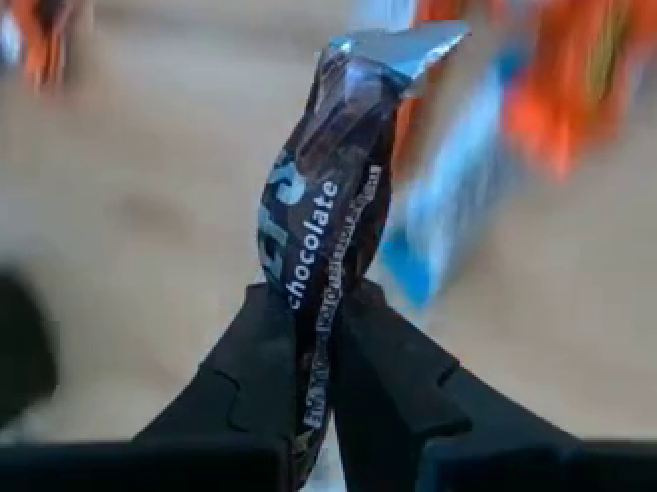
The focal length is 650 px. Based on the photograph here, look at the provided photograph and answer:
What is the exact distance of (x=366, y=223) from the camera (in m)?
0.096

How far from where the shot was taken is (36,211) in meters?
0.413

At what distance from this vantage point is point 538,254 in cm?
23.8

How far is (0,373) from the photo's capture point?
415mm

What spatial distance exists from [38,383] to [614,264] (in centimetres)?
37.8

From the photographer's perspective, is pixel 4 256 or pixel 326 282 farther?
pixel 4 256

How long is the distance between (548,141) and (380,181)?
0.137m

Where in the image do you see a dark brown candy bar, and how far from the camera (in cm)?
[328,213], 9.4 cm

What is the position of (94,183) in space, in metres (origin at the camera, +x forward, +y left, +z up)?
(0.371, 0.140, 0.037)

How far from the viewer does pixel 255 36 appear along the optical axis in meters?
0.281

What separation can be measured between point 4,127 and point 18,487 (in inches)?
17.30

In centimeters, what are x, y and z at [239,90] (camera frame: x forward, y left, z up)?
(29.4, 4.2, 7.3)

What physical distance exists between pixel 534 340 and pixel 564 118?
85 millimetres

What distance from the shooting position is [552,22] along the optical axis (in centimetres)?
20.7

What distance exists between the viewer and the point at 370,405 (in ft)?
0.249

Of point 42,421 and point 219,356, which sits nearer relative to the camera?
point 219,356

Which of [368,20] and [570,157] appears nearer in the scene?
[570,157]

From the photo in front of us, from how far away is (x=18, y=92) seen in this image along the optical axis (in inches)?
15.44
